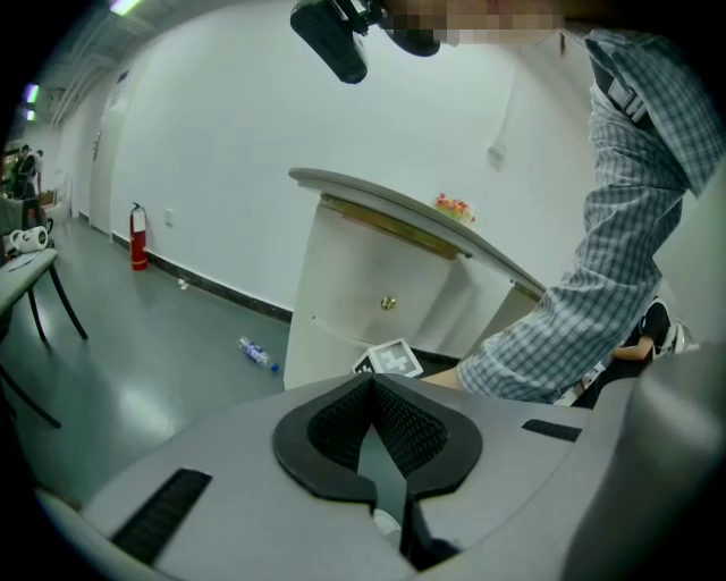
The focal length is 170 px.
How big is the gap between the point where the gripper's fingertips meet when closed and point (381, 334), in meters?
0.24

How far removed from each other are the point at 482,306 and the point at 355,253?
3.204ft

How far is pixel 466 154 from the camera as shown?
0.60 metres

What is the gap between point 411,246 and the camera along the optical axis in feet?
0.89

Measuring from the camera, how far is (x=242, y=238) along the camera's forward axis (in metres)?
0.75

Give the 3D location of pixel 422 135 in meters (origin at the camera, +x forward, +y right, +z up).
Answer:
(0.576, 0.240, 0.682)

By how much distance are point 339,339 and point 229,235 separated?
863 mm

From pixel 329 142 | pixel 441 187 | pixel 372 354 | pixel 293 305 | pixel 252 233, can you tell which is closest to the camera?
pixel 372 354

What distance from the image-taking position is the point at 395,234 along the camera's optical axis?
0.860ft

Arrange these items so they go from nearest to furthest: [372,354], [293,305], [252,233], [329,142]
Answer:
[372,354]
[329,142]
[252,233]
[293,305]

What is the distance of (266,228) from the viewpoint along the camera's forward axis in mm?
734

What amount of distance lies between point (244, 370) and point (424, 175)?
3.811 feet

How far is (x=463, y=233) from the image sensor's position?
200mm

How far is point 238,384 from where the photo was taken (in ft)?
1.78

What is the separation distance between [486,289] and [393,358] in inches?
35.54

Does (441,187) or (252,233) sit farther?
(252,233)

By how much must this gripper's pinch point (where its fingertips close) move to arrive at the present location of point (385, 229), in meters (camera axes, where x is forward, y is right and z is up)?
(0.152, 0.020, 0.151)

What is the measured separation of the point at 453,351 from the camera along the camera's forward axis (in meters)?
1.06

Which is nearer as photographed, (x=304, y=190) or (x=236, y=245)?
(x=304, y=190)

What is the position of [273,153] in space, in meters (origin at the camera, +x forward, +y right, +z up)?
(0.590, -0.421, 0.620)

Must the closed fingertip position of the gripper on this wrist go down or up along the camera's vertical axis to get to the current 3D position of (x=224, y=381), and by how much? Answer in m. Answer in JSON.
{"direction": "down", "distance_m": 0.308}

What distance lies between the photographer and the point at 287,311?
925mm

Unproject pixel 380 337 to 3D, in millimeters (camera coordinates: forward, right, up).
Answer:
(355, 28, -98)

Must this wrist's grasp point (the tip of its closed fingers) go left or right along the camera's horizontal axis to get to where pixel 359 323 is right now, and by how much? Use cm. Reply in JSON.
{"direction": "left", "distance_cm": 2.5}

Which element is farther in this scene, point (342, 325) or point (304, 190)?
point (304, 190)

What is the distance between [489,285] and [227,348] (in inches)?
55.42

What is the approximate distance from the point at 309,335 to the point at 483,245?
0.39m
